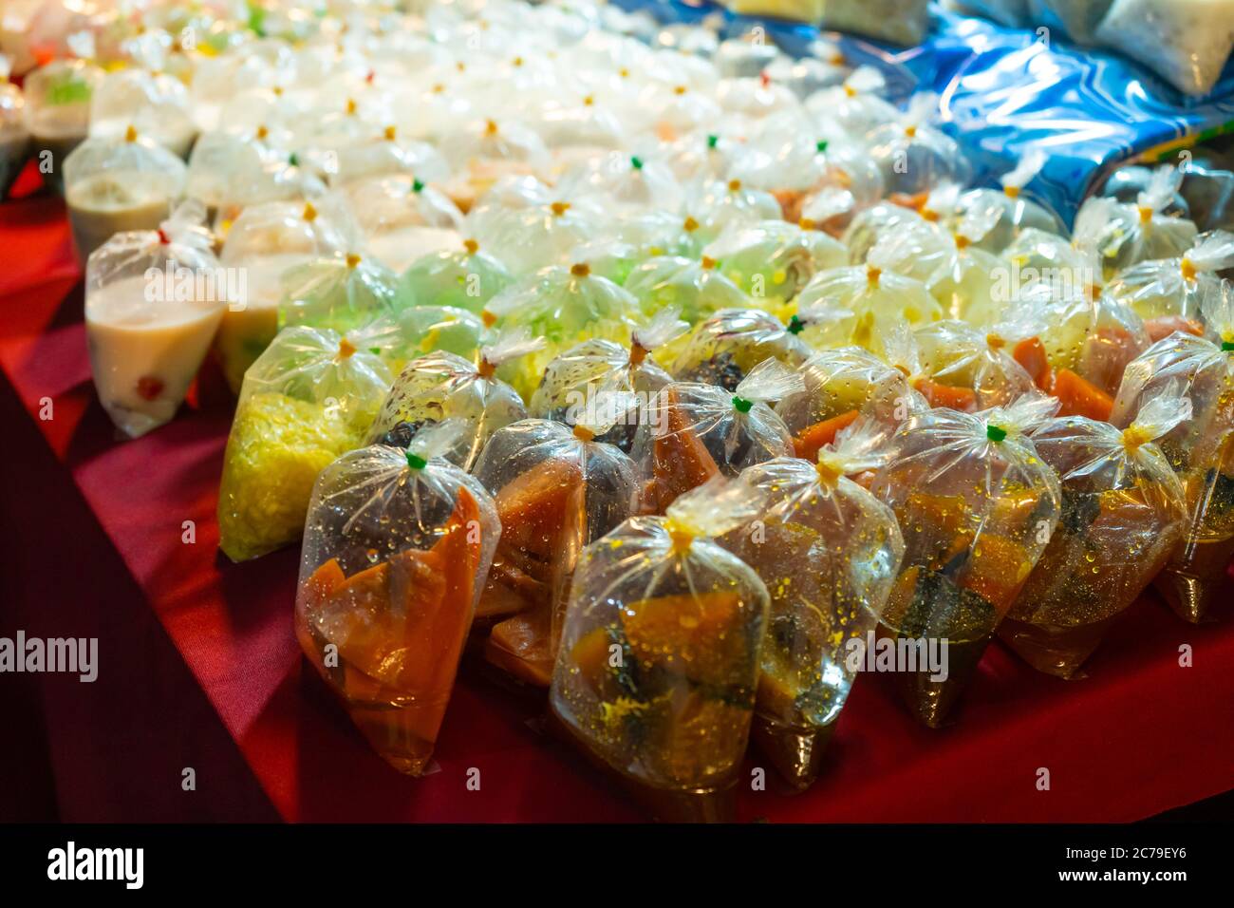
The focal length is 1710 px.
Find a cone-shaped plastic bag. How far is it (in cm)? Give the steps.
Position in the image: (815, 590)
Endpoints: (791, 782), (848, 428)
Size in the image = sqrt((848 - 791)**2 + (782 - 428)**2) = 359 px
Physical size ~ 16.5 cm
Distance = focal length * physical size / size in the image = 1710 * 16.5 / 359 = 78.6 cm
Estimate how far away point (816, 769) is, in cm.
80.7
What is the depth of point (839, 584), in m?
0.783
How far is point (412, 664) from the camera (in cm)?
79.3
